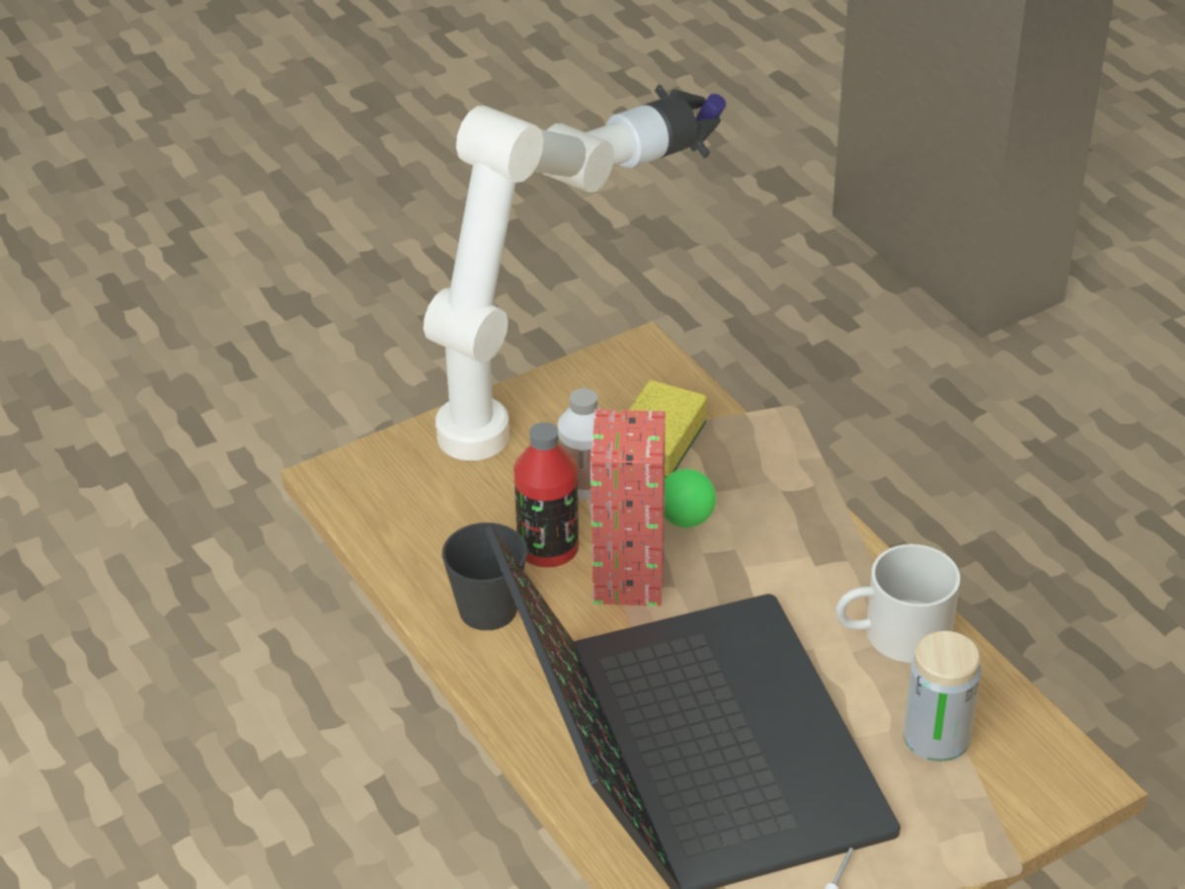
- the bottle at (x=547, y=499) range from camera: 2.3 m
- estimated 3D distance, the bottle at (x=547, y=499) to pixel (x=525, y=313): 1.6 m
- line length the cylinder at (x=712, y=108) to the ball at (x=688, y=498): 0.6 m
